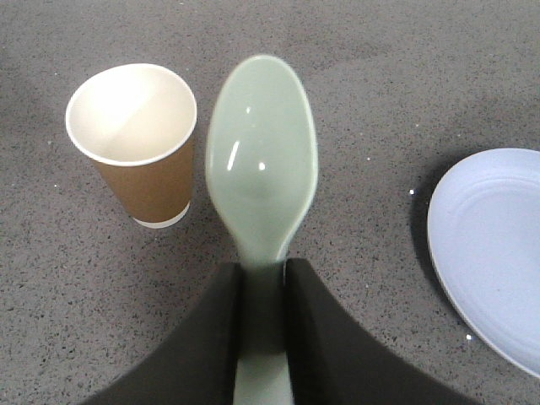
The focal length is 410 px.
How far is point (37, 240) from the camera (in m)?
0.369
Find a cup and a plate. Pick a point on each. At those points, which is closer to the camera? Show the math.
Cup: pixel (132, 114), depth ≈ 33.1 cm
Plate: pixel (484, 206), depth ≈ 40.3 cm
Comparison: 33.1 < 40.3
Closer: cup
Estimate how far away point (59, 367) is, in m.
0.319
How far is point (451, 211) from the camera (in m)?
0.392
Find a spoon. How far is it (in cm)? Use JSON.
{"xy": [261, 143], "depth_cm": 12.5}
